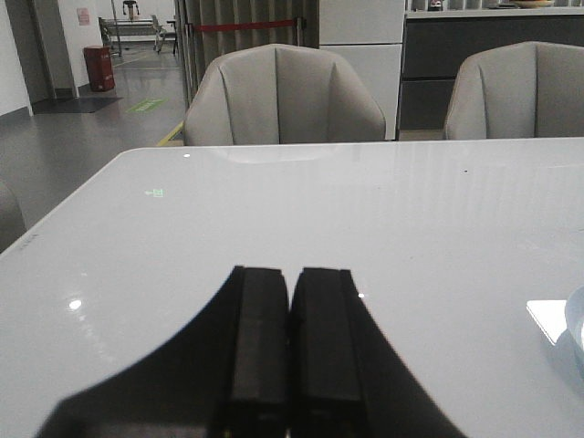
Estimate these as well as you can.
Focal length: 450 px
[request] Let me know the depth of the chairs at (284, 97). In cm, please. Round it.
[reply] 114
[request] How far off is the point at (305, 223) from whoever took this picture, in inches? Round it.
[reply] 23
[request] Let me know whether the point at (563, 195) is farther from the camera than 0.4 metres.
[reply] Yes
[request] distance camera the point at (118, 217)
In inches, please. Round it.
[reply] 24
